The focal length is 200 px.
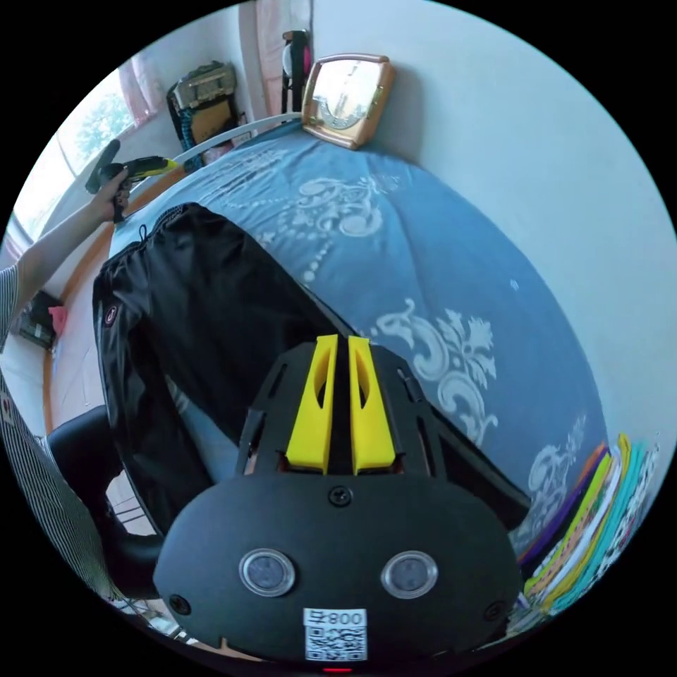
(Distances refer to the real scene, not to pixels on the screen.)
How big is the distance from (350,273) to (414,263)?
0.151m

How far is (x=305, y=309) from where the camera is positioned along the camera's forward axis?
36.9cm

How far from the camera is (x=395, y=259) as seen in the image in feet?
1.367

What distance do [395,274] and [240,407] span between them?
0.407 metres

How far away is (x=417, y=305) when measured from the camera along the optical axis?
38.5 cm

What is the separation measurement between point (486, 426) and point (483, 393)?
0.069 m

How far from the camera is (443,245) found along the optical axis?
0.433 metres

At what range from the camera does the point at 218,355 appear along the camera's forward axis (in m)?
0.339

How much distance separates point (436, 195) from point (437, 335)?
0.499m

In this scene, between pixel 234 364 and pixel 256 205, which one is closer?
pixel 234 364

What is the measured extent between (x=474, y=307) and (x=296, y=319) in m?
0.387

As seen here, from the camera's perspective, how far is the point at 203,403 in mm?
315

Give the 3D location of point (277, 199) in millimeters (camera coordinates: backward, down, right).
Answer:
(-488, -436, -194)

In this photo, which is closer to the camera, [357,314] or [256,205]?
[357,314]

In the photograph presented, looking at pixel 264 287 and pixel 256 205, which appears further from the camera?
pixel 256 205

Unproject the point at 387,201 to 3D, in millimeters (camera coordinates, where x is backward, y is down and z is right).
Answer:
(-477, -412, 131)

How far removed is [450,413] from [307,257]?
0.441 m

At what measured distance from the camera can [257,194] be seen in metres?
0.501

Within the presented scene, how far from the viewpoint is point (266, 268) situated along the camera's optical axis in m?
0.391

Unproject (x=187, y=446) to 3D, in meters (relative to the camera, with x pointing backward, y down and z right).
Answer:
(-0.290, 0.199, -0.303)

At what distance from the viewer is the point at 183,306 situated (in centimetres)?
36.1
